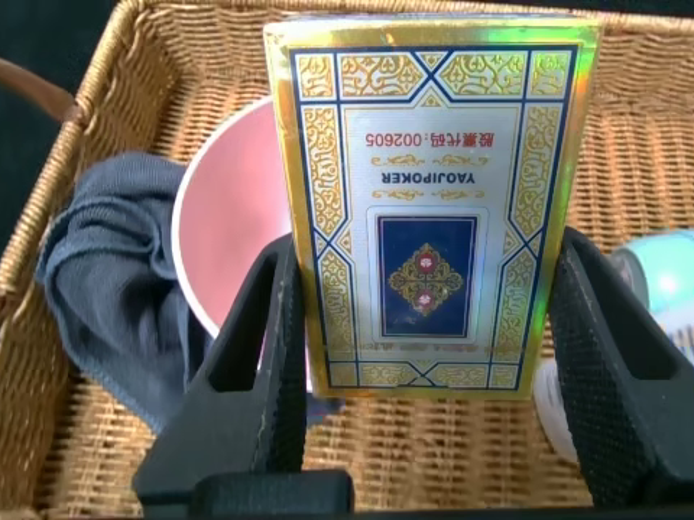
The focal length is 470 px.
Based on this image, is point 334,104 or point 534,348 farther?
point 534,348

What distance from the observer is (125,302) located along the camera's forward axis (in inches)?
8.56

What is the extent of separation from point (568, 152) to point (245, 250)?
0.186 metres

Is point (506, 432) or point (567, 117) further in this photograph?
point (506, 432)

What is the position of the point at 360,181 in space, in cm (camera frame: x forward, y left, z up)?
(8.9, -0.3, 1.5)

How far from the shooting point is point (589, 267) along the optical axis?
9.2cm

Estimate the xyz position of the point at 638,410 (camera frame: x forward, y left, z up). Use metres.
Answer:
(0.065, -0.043, -0.022)

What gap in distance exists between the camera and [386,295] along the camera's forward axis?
0.102 metres

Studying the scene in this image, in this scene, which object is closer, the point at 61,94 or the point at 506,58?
the point at 506,58

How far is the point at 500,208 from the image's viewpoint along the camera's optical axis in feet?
0.291

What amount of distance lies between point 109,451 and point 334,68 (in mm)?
242

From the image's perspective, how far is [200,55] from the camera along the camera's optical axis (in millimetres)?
322

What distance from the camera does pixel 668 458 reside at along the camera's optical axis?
0.191ft

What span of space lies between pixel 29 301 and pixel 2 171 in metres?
0.150

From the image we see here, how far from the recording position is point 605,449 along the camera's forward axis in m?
0.074

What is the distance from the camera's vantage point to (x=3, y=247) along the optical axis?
304mm

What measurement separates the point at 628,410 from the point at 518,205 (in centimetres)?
4.1
